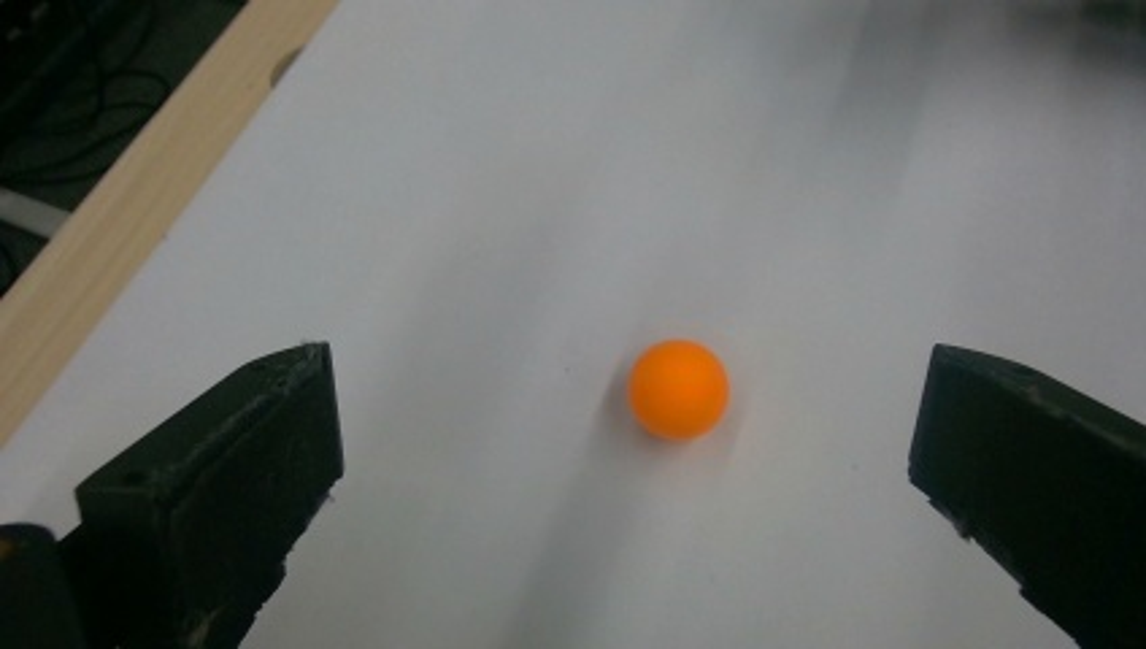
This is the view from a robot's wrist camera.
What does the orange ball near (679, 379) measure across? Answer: 0.039 m
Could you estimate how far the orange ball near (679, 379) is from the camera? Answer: 0.227 m
